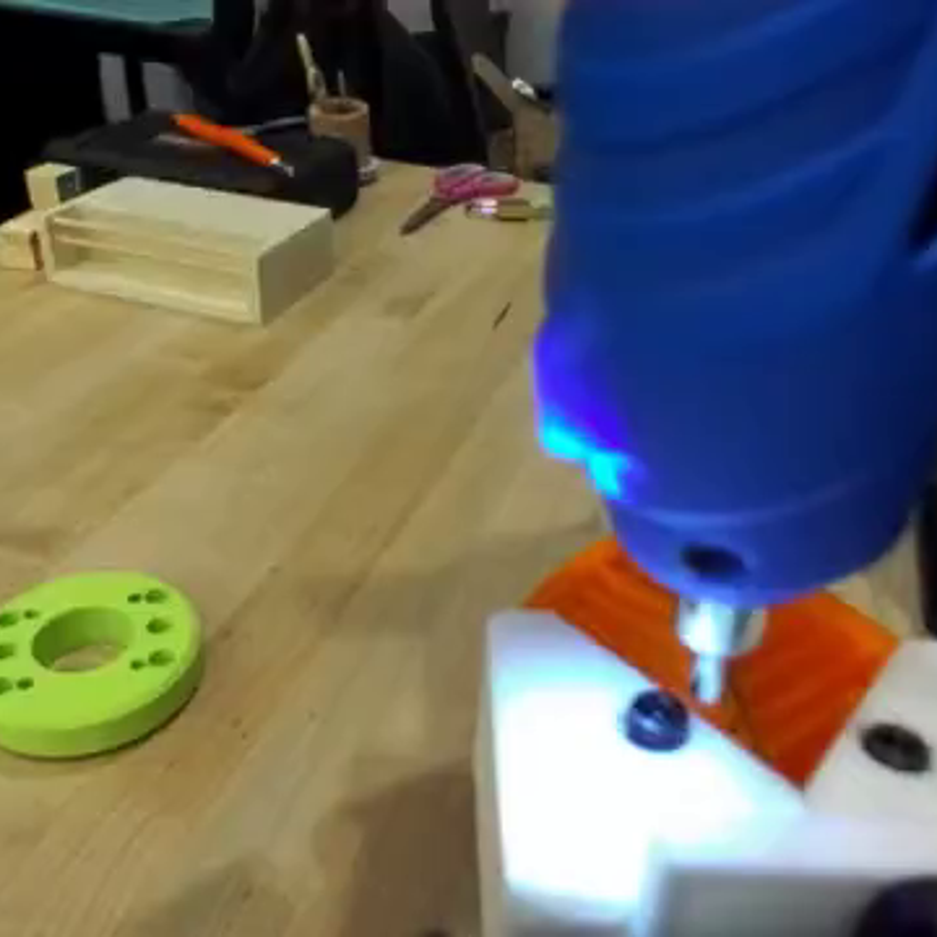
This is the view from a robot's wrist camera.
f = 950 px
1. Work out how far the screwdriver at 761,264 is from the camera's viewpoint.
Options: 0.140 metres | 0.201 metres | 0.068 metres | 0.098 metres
0.098 metres
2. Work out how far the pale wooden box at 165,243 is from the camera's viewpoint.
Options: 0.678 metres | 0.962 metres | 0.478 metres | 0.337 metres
0.678 metres
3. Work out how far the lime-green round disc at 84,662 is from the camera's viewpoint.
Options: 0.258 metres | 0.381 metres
0.381 metres
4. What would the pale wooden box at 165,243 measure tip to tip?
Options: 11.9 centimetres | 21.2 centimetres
21.2 centimetres
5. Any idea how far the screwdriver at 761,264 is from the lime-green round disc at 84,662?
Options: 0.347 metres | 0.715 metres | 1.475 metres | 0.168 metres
0.347 metres
